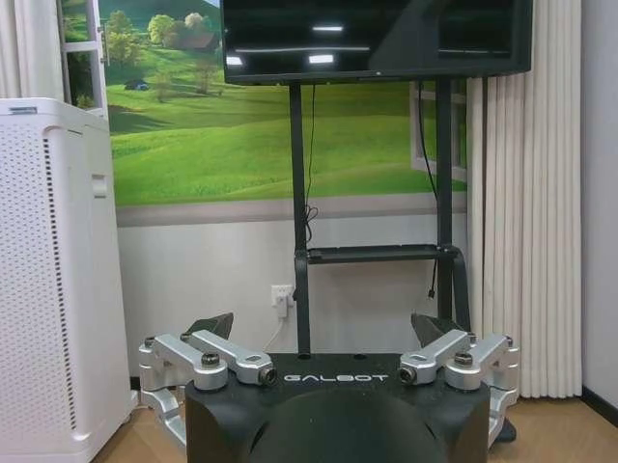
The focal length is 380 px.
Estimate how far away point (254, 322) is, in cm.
153.8
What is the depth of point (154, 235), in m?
1.52
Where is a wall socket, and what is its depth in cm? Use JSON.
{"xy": [282, 301], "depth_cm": 148.9}
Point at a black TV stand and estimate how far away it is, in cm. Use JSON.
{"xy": [447, 253], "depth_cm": 122.6}
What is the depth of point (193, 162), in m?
1.48
